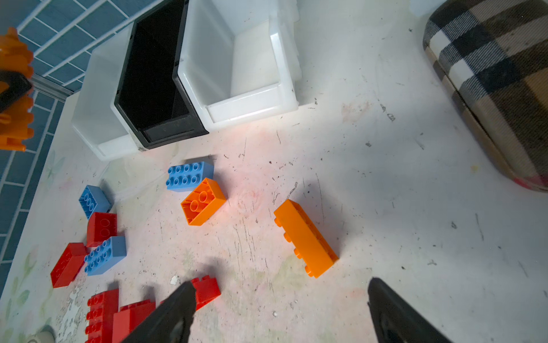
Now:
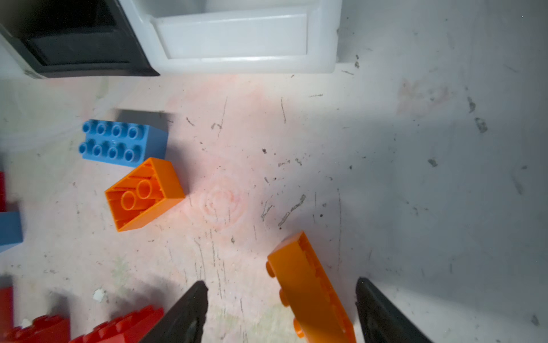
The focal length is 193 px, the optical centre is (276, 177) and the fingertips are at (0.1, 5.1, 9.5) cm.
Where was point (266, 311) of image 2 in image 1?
[282, 263]
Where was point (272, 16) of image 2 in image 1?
[262, 91]
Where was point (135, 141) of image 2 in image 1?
[197, 171]
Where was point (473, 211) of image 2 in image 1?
[398, 166]
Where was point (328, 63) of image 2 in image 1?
[293, 106]
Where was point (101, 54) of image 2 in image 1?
[179, 129]
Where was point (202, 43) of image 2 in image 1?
[230, 111]
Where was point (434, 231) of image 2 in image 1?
[378, 184]
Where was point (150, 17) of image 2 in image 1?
[205, 105]
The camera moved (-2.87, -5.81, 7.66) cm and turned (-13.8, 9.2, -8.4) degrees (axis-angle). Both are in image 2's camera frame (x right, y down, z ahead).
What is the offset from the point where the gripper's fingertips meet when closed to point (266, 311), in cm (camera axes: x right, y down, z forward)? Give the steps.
In image 1: (282, 263)
Lens distortion: small
Corrected for the turn = (282, 263) rotated by (13.8, -9.2, 8.4) degrees = (243, 210)
Disparity in y = 210 − 311 = -101 px
Pixels from centre = 210 − 177 = 33 px
Depth = (focal length × move down − pixels from centre × move ahead) / disparity = (193 × (-5.81) − 33 × 7.66) / (-101) = (-1121.33 − 252.78) / (-101) = -1374.11 / (-101) = 13.6 cm
Right of the camera ≈ -0.7 cm
Down from the camera ≈ 8.8 cm
Offset = (right, down, depth) − fingertips = (-0.7, 8.8, 13.6) − (0.1, 5.1, 9.5) = (-0.8, 3.7, 4.1) cm
Would closing now pinch that exact spot? no
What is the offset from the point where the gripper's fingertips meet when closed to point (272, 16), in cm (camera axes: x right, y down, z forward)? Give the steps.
In image 1: (262, 91)
Lens distortion: small
Corrected for the turn = (262, 91) rotated by (13.8, -9.2, 8.4) degrees = (244, 21)
Disparity in x = 244 − 272 = -28 px
Pixels from centre = 244 − 276 = -32 px
Depth = (focal length × move right − pixels from centre × move ahead) / disparity = (193 × (-2.87) − (-32) × 7.66) / (-28) = (-553.91 − (-245.12)) / (-28) = -308.79 / (-28) = 11.0 cm
Right of the camera ≈ -0.2 cm
Down from the camera ≈ -8.6 cm
Offset = (right, down, depth) − fingertips = (-0.2, -8.6, 11.0) − (0.1, 5.1, 9.5) = (-0.3, -13.7, 1.5) cm
Would closing now pinch that exact spot? no
